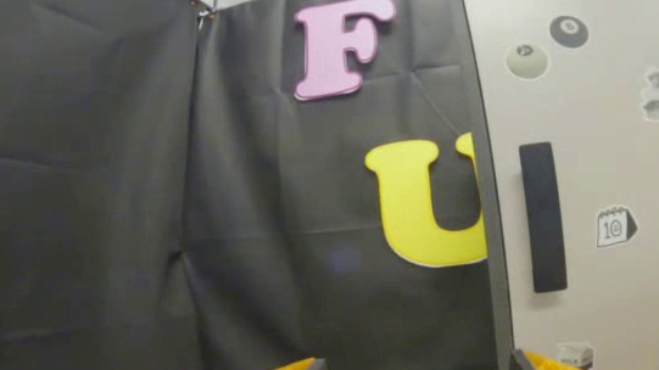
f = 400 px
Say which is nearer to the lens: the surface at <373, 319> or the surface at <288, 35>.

The surface at <373, 319>.

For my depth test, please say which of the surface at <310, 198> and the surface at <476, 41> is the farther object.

The surface at <310, 198>.

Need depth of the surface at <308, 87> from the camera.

Roughly 104.1 cm.

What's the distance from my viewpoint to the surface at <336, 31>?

Roughly 105.9 cm.

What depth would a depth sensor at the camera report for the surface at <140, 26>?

Roughly 97.2 cm.

